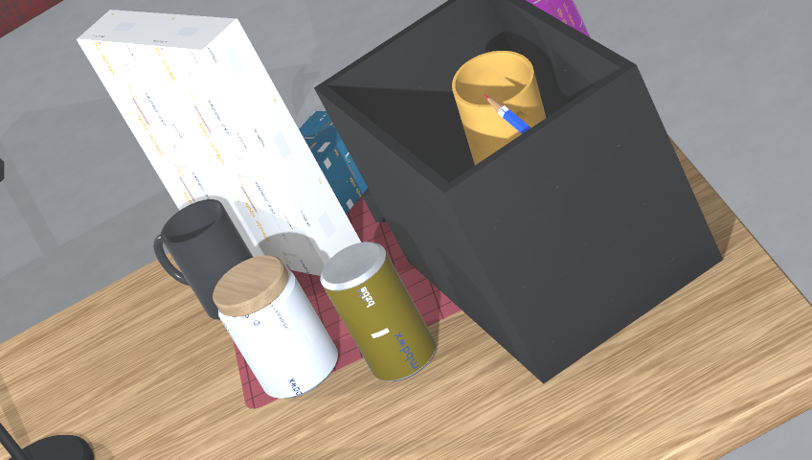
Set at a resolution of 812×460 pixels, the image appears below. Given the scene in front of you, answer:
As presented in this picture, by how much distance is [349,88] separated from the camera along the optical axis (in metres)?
2.074

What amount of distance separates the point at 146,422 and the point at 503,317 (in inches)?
17.11

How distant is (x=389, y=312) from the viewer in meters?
1.982

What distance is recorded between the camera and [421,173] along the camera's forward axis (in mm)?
1856

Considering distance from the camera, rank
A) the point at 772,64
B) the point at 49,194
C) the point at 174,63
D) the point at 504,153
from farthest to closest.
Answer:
1. the point at 49,194
2. the point at 772,64
3. the point at 174,63
4. the point at 504,153

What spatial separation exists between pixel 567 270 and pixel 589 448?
0.162 m

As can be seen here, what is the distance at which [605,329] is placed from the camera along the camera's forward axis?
6.340ft

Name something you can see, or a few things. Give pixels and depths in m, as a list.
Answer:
- can (378,311): 1.977 m
- box (219,130): 2.156 m

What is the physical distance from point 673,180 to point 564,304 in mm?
145

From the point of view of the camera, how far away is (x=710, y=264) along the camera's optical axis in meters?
1.955

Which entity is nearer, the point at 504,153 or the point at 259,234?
the point at 504,153

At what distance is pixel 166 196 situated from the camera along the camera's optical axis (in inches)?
175.66

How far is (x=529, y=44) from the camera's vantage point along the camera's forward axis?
6.775 ft

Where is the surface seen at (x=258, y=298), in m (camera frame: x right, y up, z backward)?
(-0.137, -0.063, -2.010)

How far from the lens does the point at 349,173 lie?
7.570 ft

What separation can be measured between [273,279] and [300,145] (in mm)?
196

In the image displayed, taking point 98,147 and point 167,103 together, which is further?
point 98,147

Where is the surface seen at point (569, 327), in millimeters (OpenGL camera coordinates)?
(144, -86, -1915)
